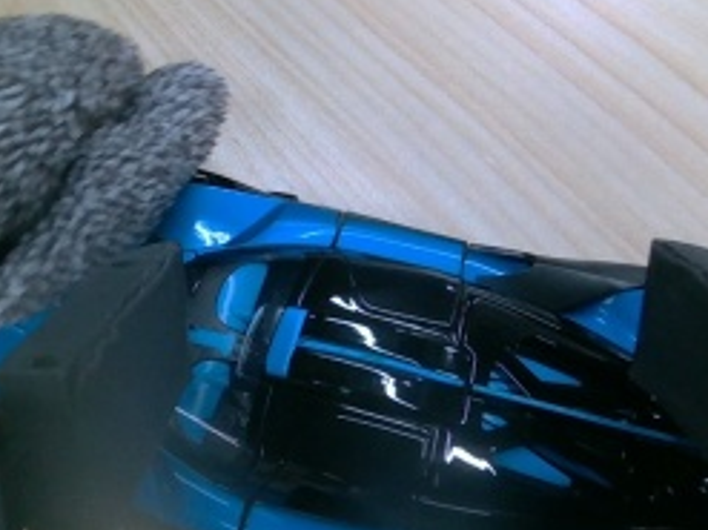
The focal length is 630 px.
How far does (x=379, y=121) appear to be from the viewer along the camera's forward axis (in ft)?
0.53

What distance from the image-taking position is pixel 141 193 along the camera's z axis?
0.11 meters

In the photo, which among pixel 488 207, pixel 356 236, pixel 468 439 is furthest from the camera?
pixel 488 207

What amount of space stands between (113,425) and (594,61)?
0.15 m

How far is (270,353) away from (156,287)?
30 millimetres

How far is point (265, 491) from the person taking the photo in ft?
0.33

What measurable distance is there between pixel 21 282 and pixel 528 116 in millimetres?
123

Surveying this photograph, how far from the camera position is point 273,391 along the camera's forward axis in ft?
0.34

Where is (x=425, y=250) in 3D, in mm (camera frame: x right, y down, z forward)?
(13, -3, 116)

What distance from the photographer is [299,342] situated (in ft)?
0.34

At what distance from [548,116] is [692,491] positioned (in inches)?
3.99

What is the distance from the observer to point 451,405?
0.329ft

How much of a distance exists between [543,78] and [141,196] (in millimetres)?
110

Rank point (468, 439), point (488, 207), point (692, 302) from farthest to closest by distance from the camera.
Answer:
1. point (488, 207)
2. point (468, 439)
3. point (692, 302)

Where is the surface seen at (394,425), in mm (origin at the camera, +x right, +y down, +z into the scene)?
(6, 25, 100)

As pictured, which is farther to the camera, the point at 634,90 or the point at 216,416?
the point at 634,90

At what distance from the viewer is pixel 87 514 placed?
0.207 ft

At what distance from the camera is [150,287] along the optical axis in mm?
78

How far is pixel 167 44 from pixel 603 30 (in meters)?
0.12

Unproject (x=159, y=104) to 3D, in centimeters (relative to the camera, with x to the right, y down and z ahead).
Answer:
(-3.6, -3.0, 11.5)

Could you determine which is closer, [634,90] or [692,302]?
[692,302]

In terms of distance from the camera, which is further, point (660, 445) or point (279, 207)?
point (279, 207)

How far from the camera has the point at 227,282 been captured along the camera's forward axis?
11.6cm
